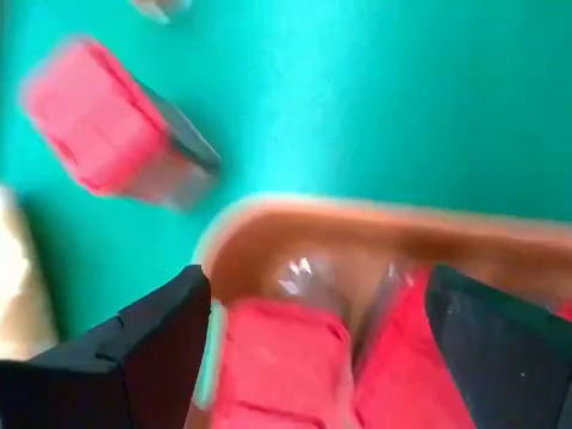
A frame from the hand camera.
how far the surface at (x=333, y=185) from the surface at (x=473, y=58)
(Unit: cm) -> approximately 10.8 cm
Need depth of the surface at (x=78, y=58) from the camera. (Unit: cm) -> approximately 16.9 cm
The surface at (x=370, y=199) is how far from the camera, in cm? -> approximately 22.4 cm
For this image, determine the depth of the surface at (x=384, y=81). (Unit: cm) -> approximately 23.0 cm
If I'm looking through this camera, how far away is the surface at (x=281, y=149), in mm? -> approximately 236 mm
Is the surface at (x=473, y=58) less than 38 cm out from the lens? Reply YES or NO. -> YES
